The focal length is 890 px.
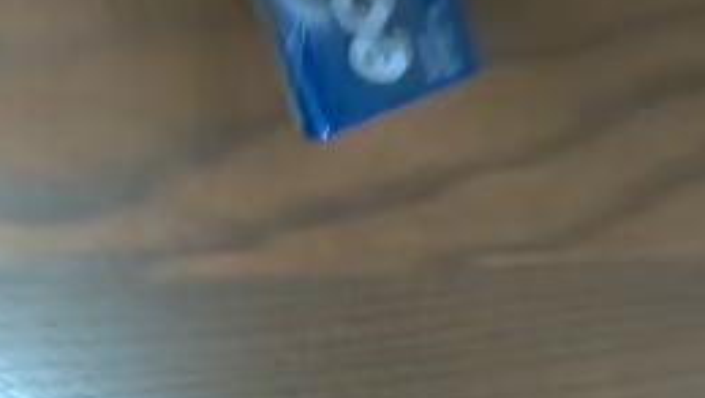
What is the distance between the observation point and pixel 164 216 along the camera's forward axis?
0.199m

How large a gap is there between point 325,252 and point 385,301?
0.74 inches

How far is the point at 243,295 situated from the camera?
0.670ft

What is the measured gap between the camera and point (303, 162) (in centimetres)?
20.3

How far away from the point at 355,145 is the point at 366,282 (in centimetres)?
3.2

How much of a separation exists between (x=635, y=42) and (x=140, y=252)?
0.409 feet

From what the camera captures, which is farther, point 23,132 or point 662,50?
point 662,50

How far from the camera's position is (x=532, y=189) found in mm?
214

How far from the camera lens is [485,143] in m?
0.211

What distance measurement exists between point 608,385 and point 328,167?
8.9 cm

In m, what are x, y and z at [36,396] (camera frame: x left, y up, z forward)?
(0.074, -0.046, 0.198)

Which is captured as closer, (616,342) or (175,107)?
(175,107)

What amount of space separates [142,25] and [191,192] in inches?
1.50

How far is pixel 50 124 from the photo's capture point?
7.55 inches

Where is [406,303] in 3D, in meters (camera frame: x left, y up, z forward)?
(-0.012, -0.025, 0.212)

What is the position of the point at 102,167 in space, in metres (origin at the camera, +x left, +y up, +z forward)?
(0.056, 0.007, 0.195)

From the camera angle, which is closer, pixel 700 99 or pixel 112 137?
pixel 112 137

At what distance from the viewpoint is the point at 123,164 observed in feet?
0.642

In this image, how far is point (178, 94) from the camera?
0.196 metres

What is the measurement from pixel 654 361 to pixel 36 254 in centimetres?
15.2

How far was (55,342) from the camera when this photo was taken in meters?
0.197
